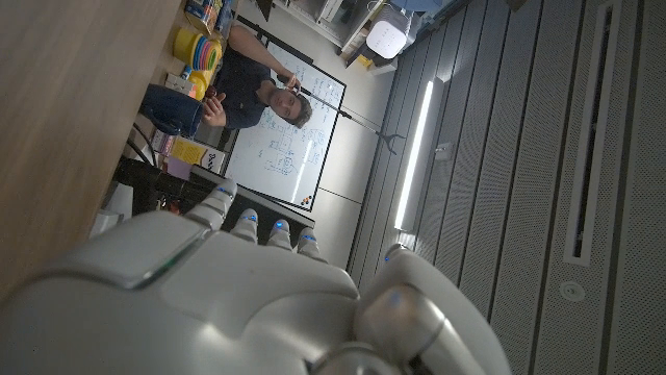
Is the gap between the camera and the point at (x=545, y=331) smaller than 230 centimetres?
yes
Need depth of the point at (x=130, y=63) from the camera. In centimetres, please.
Somewhere near 33.5 centimetres.
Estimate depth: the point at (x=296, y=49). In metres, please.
2.226 metres or so.
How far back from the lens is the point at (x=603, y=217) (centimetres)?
Estimated at 111.4 centimetres.
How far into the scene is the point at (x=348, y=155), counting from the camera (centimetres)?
The depth is 303.6 centimetres.
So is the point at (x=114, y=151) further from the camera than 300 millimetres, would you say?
yes
